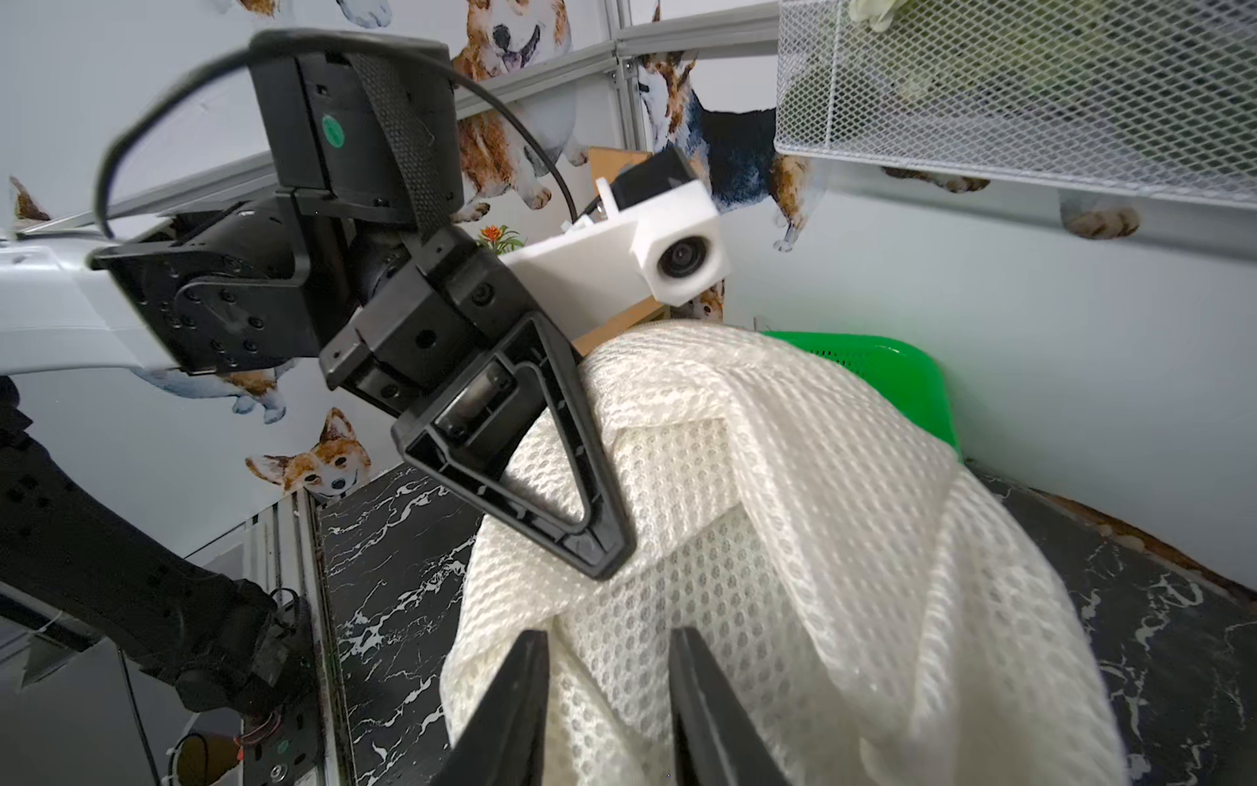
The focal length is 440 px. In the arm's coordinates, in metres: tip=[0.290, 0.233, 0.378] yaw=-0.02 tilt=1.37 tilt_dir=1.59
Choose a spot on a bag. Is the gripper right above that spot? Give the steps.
Bag: at (782, 543)
Where the gripper would land: (628, 691)
Gap right in the image: about 0.041 m
Gap up in the image: about 0.018 m
Image right, in the arm's axes = (cos(yaw), sin(yaw)) = (cos(-0.02), sin(-0.02)) = (1.000, -0.020)
Image up, in the arm's axes = (-sin(yaw), cos(yaw)) = (0.020, 1.000)
Move = gap right * image right + gap up * image up = 0.041 * (1.000, -0.020) + 0.018 * (0.020, 1.000) = (0.041, 0.017) m
Target = tip + move = (0.290, 0.233) + (0.041, 0.017) = (0.331, 0.250) m
Distance to move = sqrt(0.041^2 + 0.017^2) = 0.044 m
Lined up (within 0.02 m)? 0.044 >= 0.02, so no
